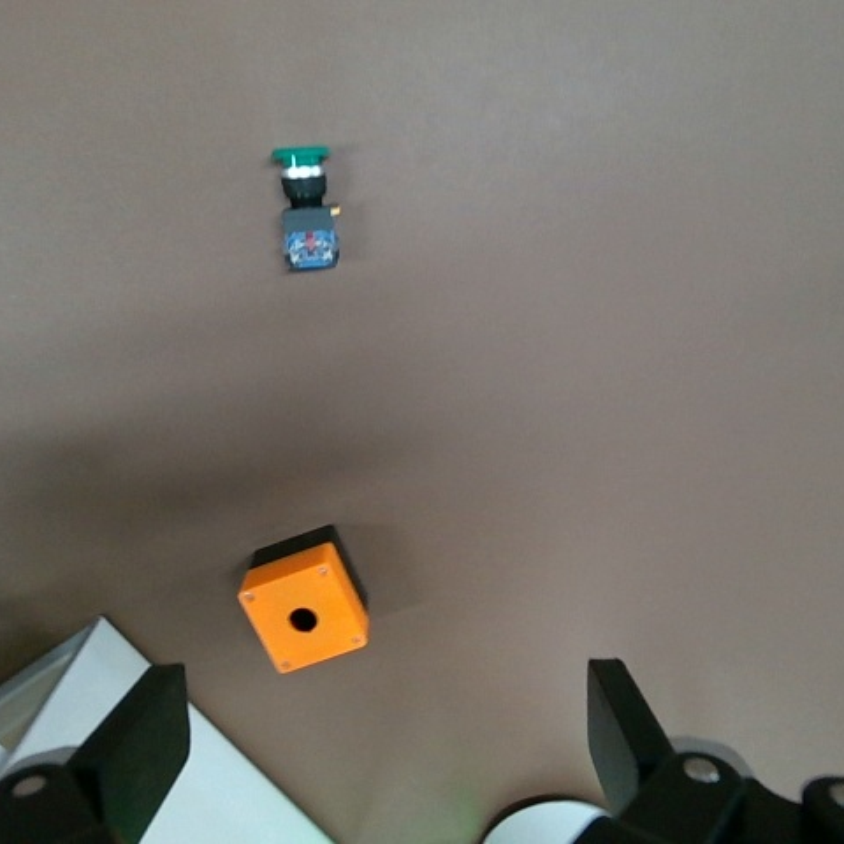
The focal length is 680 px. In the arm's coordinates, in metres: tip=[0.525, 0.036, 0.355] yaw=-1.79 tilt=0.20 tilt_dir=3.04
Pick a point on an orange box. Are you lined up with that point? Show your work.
Orange box: pixel (301, 596)
Where the gripper would land: (401, 352)
Offset right in the image ≈ -0.077 m
Offset up in the image ≈ -0.169 m
Image right, in the arm's axes = (cos(yaw), sin(yaw)) = (cos(-1.79), sin(-1.79)) = (-0.217, -0.976)
Image up, in the arm's axes = (-sin(yaw), cos(yaw)) = (0.976, -0.217)
Move = offset right × image right + offset up × image up = -0.077 × (-0.217, -0.976) + (-0.169) × (0.976, -0.217) = (-0.148, 0.112) m
New position = tip + move = (0.525, 0.036) + (-0.148, 0.112) = (0.377, 0.148) m
Distance to move = √((-0.148)² + 0.112²) = 0.186 m
Lined up (within 0.02 m)? 0.186 ≥ 0.02, so no
